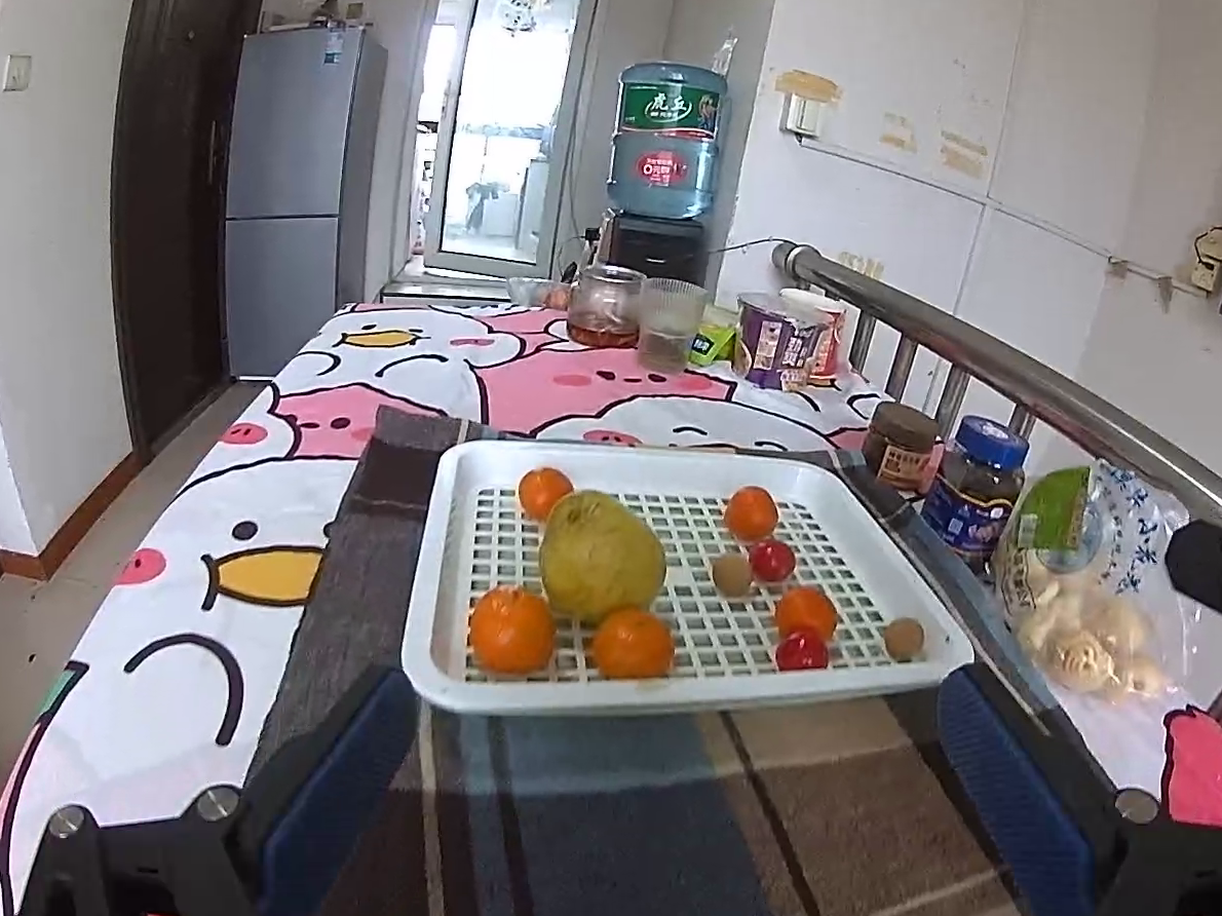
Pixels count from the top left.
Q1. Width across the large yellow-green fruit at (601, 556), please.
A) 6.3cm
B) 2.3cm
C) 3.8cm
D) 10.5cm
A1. A)

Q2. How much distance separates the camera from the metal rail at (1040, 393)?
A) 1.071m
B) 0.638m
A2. B)

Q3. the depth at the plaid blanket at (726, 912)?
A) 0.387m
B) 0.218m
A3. B)

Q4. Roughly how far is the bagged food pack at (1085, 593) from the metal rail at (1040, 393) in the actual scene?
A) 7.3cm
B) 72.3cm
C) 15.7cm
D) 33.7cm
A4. D)

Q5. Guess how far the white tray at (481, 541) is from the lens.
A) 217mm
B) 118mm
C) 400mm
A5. C)

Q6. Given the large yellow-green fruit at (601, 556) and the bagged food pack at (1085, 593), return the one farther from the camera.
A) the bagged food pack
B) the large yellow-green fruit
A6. A)

